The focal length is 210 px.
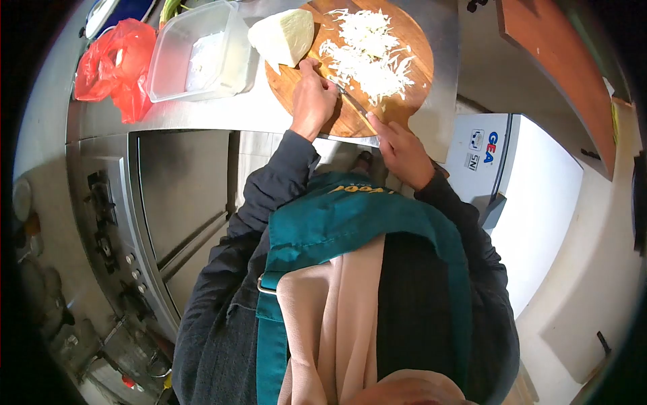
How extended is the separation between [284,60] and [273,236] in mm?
309

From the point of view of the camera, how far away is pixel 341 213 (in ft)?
0.756

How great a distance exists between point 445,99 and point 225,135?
1071mm

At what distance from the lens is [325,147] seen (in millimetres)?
1217

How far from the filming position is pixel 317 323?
0.436ft

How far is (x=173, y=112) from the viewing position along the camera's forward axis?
1.157 feet

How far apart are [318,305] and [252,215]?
0.613ft

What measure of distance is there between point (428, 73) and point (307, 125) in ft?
0.840

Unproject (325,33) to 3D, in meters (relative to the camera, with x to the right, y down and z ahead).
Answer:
(-0.010, -0.313, 0.293)

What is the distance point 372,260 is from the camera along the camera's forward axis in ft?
0.532

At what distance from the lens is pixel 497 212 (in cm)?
39.9

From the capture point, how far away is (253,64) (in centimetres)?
32.6

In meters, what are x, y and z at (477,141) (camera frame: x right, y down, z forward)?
(0.469, -0.196, 0.525)

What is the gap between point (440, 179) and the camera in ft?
0.948

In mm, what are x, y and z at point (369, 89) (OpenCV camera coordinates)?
(67, -196, 318)

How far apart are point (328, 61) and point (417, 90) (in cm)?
17.0

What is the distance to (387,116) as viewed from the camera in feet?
1.119

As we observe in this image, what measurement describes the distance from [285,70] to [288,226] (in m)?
0.288
